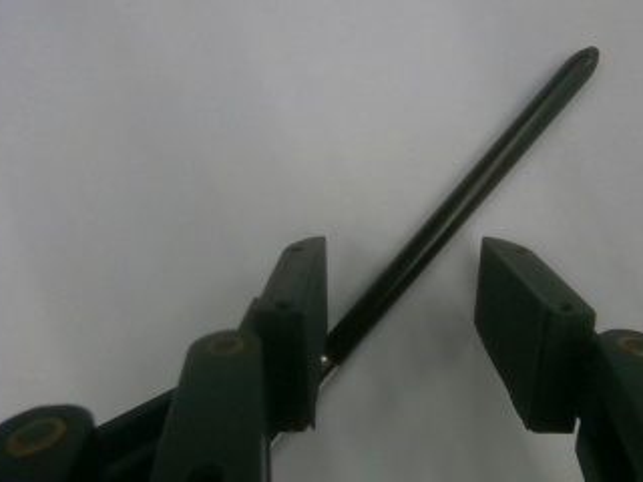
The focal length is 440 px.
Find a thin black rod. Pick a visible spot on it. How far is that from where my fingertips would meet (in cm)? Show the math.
Where the fingertips would meet: at (397, 274), depth ≈ 11.2 cm
Thin black rod: at (483, 177), depth ≈ 10.9 cm
Forward = object depth − fingertip depth = 10.9 − 11.2 = -0.3 cm
Right of the fingertips ≈ 2.1 cm
Down from the fingertips ≈ -2.4 cm
Total distance = √(forward² + right² + down²) = √((-0.3)² + 2.1² + (-2.4)²) = 3.2 cm
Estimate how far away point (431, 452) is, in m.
0.109
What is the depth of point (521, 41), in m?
0.113
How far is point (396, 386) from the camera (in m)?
0.110
